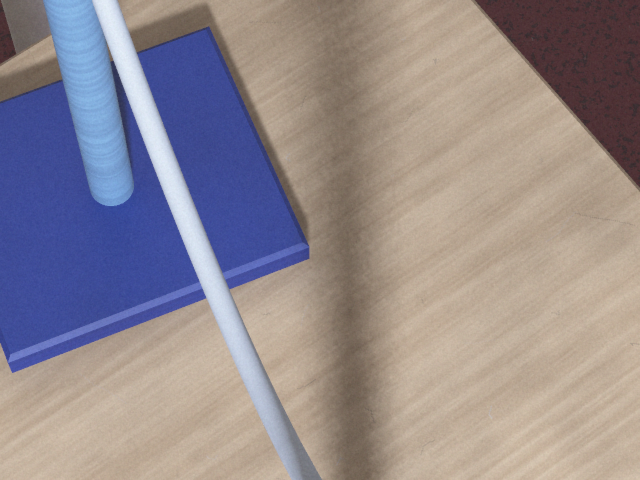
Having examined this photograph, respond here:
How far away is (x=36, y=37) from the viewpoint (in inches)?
51.50

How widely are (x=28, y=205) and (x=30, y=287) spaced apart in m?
0.033

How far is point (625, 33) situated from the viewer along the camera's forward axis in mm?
1528

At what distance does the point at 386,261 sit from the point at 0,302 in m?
0.144

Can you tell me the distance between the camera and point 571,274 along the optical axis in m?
0.717

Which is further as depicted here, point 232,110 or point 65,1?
point 232,110

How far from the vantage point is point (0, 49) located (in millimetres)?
1519

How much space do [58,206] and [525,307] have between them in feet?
0.583

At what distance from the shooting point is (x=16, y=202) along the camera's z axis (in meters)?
0.711

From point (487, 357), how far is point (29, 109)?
19.7 centimetres

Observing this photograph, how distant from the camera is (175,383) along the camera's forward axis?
699 millimetres

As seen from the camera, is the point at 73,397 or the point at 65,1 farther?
the point at 73,397

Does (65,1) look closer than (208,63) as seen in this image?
Yes

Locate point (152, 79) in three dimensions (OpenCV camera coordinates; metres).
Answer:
(-0.064, -0.061, 0.732)

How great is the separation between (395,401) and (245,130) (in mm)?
118

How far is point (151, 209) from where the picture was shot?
0.710 metres

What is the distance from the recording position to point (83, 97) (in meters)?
0.631

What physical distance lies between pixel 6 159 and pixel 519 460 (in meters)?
0.221

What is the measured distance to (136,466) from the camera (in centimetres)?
68.6

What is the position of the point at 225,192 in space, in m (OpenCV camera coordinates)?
(-0.035, -0.018, 0.713)

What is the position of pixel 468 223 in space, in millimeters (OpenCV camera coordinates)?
(56, -6, 725)
